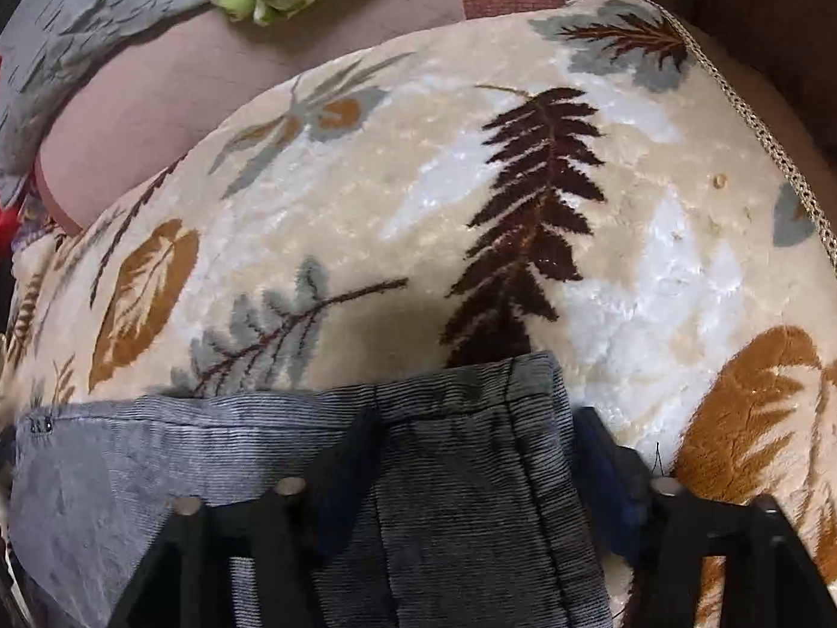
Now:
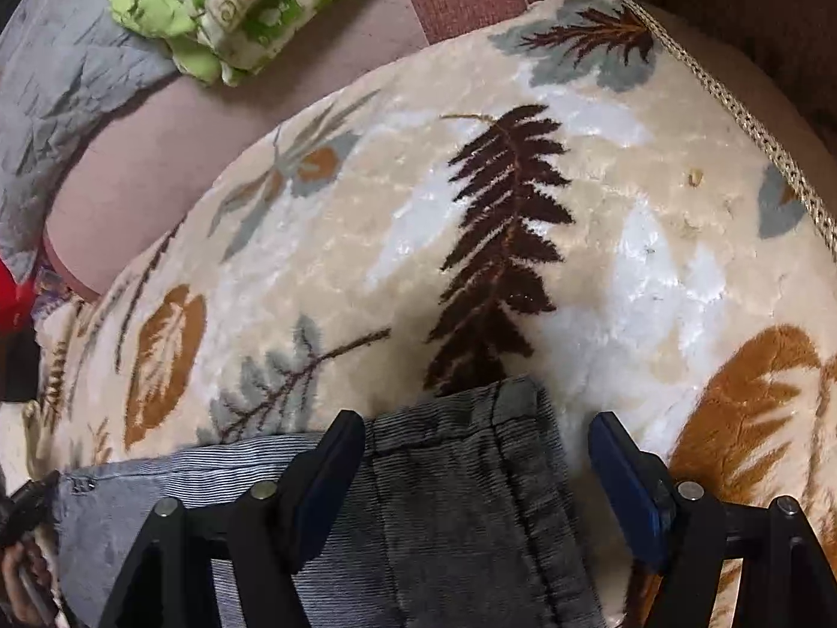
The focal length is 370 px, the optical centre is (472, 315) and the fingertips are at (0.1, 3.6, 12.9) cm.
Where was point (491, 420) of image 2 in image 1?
[504, 396]
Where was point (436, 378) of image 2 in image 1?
[455, 334]
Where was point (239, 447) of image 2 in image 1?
[220, 404]
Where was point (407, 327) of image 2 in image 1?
[426, 279]
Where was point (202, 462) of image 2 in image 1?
[172, 414]
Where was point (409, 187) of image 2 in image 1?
[438, 145]
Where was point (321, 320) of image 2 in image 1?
[331, 264]
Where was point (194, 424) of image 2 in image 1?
[169, 364]
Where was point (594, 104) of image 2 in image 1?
[630, 99]
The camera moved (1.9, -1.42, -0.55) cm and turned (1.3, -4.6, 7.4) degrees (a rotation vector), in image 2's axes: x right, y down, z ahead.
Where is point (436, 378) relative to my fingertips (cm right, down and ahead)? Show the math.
Same point in image 1: (455, 334)
Lens distortion: small
With the camera's turn undone = (455, 334) rotated by (-1.3, 4.6, -7.4) degrees = (488, 343)
Shift in x = 488 - 436 = 52 px
Pixels from centre = 488 - 472 = 16 px
Depth = (focal length * move right - pixels from centre * move ahead) / shift = (370 * 1.9 - 16 * (-0.55)) / 52 = (703 - (-8.8)) / 52 = 711.8 / 52 = 13.7 cm
Right of the camera = (x - centre x) * depth / focal length = (436 - 472) * 13.7 / 370 = -1.3 cm
Down from the camera = (y - centre y) * depth / focal length = (378 - 315) * 13.7 / 370 = 2.3 cm
Offset = (right, down, depth) - fingertips = (-1.3, 2.3, 13.7) - (0.1, 3.6, 12.9) = (-1.4, -1.3, 0.8) cm
Between the fingers? maybe
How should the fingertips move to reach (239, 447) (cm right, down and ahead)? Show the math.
Same point in image 1: (220, 404)
Lens distortion: too large to triangulate
Depth by eye ~ 14.3 cm
Right of the camera ~ -11.2 cm
Down from the camera ~ 6.3 cm
Offset = (right, down, depth) - fingertips = (-11.2, 6.3, 14.3) - (0.1, 3.6, 12.9) = (-11.3, 2.7, 1.4) cm
Between the fingers? no
